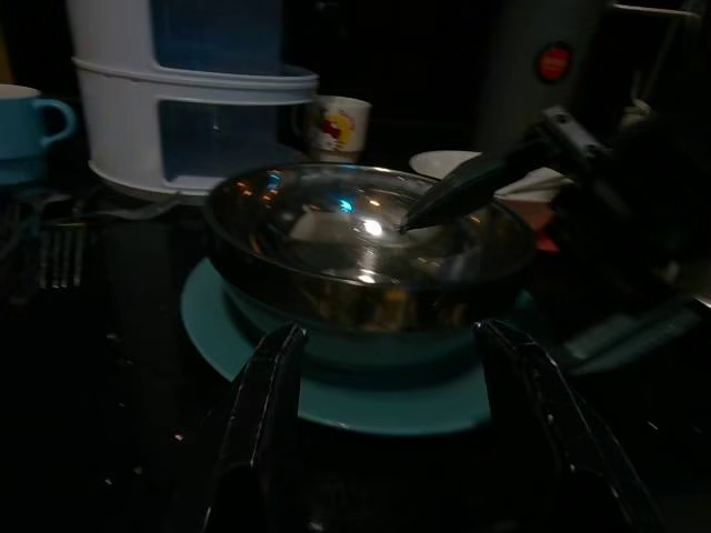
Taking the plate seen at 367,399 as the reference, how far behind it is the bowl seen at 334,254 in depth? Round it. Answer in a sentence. The depth gap between the plate seen at 367,399 and the farther bowl seen at 334,254 is 5 cm.
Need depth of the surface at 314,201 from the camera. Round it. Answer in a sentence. The surface at 314,201 lies at roughly 27 cm from the camera.
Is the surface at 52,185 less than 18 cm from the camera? no
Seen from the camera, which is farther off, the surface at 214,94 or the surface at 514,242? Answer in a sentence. Out of the surface at 214,94 and the surface at 514,242, the one further from the camera is the surface at 214,94.
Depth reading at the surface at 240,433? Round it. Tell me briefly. The camera depth at the surface at 240,433 is 7 cm.
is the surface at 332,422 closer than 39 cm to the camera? yes
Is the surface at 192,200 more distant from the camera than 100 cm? no
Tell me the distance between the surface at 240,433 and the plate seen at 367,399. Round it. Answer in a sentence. A straight line from the surface at 240,433 to the plate seen at 367,399 would be 14 cm long.
